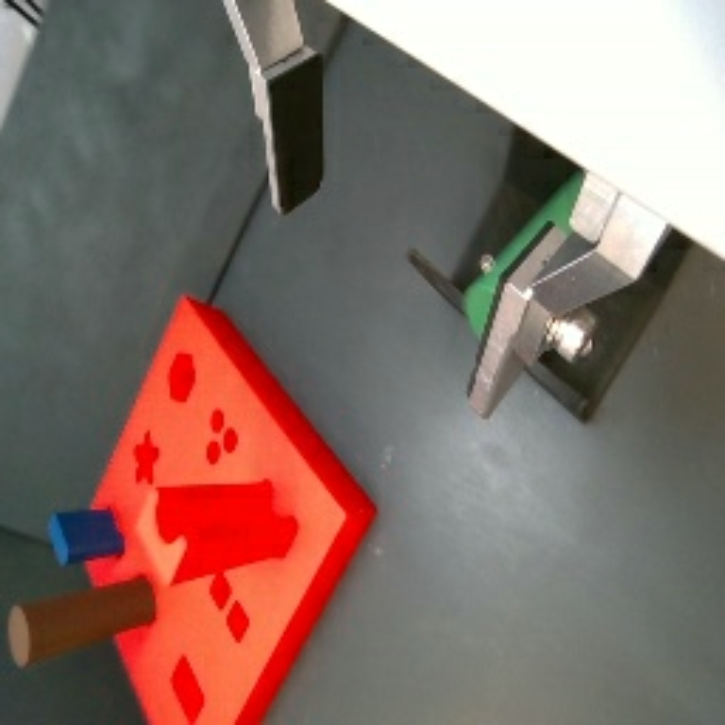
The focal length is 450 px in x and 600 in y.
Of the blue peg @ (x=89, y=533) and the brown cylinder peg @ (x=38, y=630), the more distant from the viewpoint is the blue peg.
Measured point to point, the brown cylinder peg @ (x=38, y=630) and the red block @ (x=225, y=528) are 15.8 cm apart.
